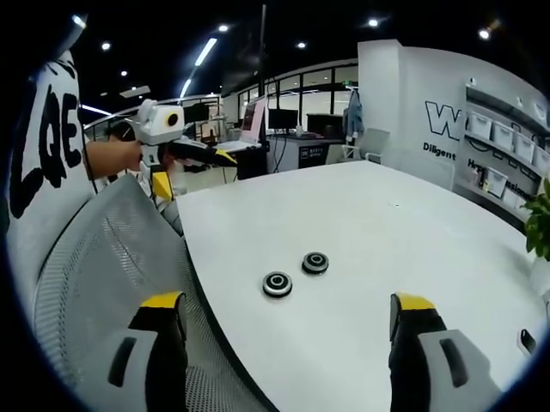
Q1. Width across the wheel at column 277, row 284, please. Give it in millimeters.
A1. About 41 mm.

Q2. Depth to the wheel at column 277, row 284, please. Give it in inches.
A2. About 9.6 in.

